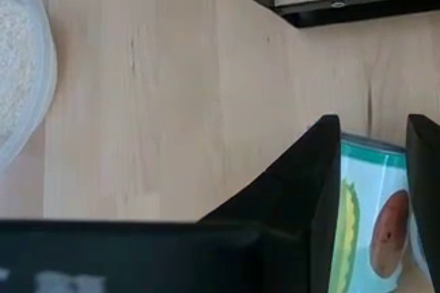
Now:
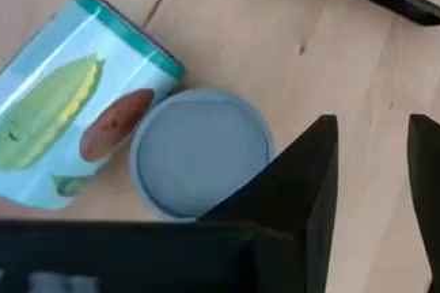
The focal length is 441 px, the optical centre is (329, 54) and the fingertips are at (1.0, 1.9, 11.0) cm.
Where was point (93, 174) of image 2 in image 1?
[396, 286]
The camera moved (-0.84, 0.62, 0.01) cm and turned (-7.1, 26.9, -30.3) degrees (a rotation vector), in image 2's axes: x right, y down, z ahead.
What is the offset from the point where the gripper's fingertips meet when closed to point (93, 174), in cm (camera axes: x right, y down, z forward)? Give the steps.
Match in image 1: (396, 286)
Lens distortion: small, but the point shifts too little to triangulate reliably
Depth by eye: about 20.1 cm
Right of the camera = (x - centre x) * depth / focal length = (93 - 329) * 20.1 / 441 = -10.8 cm
Down from the camera = (y - centre y) * depth / focal length = (174 - 54) * 20.1 / 441 = 5.5 cm
Offset = (right, down, depth) - fingertips = (-10.8, 5.5, 20.1) - (1.0, 1.9, 11.0) = (-11.8, 3.6, 9.1) cm
Between the fingers? no
